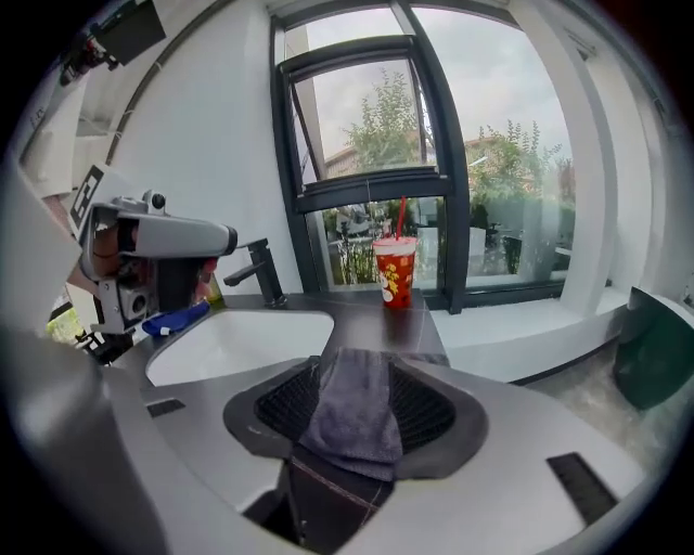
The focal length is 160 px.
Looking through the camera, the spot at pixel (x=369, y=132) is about 623 mm away.
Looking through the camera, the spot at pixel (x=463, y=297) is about 712 mm away.
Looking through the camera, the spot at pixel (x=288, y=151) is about 641 mm away.
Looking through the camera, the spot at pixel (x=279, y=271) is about 670 mm away.
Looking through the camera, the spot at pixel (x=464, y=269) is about 663 mm away.
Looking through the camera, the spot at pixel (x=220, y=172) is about 482 mm away.
